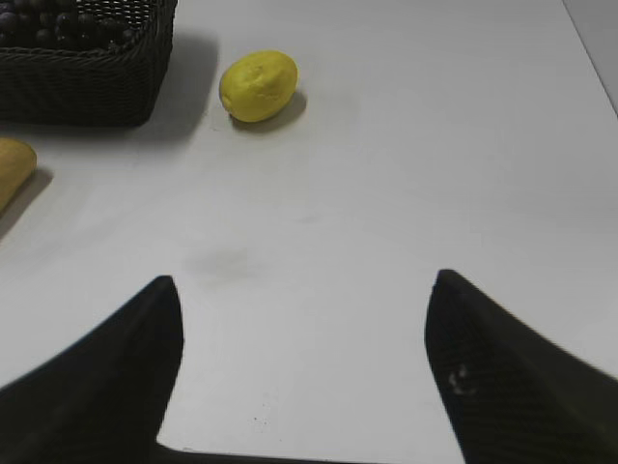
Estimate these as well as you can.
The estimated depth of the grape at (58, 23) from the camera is 48 centimeters.
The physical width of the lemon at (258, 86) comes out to 8 centimeters.
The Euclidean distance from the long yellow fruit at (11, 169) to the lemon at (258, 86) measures 22 centimeters.
